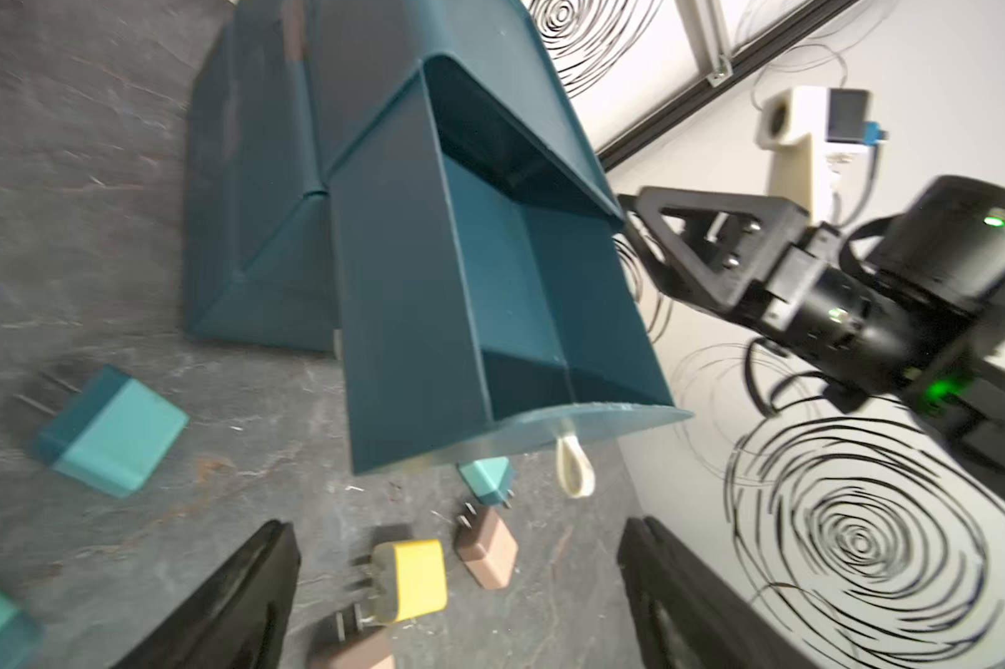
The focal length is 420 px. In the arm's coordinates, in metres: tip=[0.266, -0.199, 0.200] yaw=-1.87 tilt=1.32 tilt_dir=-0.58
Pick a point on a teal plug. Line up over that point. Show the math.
Teal plug: at (107, 441)
Going straight down, the gripper lands at: (146, 618)
Offset right in the image: about -0.049 m
Offset up in the image: about 0.055 m
Image right, in the arm's axes = (cos(yaw), sin(yaw)) = (cos(-1.87), sin(-1.87)) = (-0.295, -0.956)
Image up, in the arm's axes = (-sin(yaw), cos(yaw)) = (0.956, -0.295)
Move = offset right * image right + offset up * image up = -0.049 * (-0.295, -0.956) + 0.055 * (0.956, -0.295) = (0.067, 0.031) m
Goal = tip + move = (0.266, -0.199) + (0.067, 0.031) = (0.333, -0.168) m
Distance to move = sqrt(0.067^2 + 0.031^2) = 0.074 m
Already lined up (within 0.02 m)? 0.074 >= 0.02, so no
